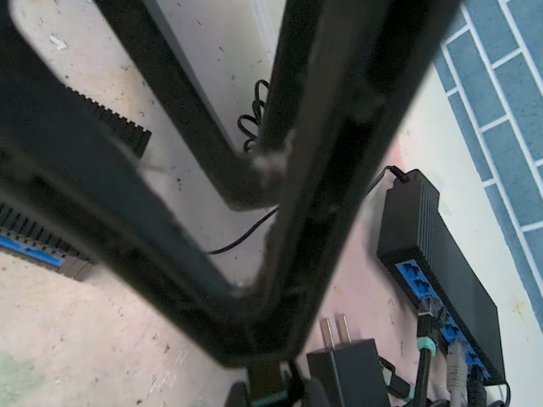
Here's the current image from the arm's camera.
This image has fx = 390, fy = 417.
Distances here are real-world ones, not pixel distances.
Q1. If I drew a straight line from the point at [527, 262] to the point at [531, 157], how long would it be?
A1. 118 millimetres

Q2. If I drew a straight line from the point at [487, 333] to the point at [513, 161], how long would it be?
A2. 262 millimetres

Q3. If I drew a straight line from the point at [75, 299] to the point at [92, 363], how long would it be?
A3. 26 millimetres

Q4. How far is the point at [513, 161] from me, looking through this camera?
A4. 482 millimetres

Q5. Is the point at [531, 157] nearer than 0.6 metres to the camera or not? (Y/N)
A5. Y

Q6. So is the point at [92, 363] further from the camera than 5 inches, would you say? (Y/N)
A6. Y

